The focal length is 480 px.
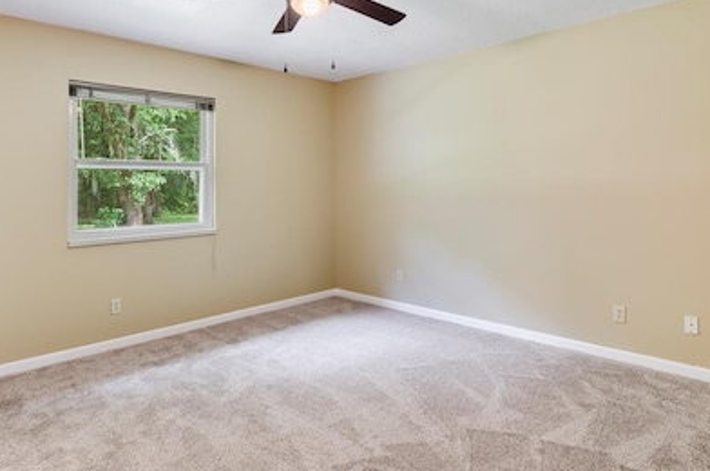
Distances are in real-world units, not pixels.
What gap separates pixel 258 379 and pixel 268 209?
77.9 inches

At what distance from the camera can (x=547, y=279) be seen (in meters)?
3.78

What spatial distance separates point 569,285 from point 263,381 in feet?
7.61

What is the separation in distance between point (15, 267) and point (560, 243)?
389 centimetres

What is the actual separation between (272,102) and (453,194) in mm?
1985

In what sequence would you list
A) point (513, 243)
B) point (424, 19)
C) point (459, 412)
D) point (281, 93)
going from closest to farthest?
point (459, 412) → point (424, 19) → point (513, 243) → point (281, 93)

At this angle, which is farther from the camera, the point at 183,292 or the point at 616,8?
the point at 183,292

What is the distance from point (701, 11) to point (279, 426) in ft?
11.4

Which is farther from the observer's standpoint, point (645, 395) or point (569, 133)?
point (569, 133)

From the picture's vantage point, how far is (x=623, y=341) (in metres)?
3.44

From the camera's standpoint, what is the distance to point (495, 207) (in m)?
4.04

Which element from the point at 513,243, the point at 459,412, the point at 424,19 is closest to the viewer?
the point at 459,412

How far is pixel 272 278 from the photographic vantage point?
480cm

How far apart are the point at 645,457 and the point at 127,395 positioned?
2732 mm

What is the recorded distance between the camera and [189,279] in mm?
4156

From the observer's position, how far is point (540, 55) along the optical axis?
3621 mm

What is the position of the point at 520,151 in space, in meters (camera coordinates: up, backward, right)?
(0.69, -3.83, 1.33)

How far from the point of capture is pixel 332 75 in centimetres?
482

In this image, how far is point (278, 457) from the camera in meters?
2.28

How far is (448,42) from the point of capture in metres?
3.79

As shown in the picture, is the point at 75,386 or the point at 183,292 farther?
the point at 183,292

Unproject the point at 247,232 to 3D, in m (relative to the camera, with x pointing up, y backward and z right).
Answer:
(0.04, -4.55, -1.04)

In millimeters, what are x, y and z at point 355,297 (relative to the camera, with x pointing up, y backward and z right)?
(-646, -5219, 0)
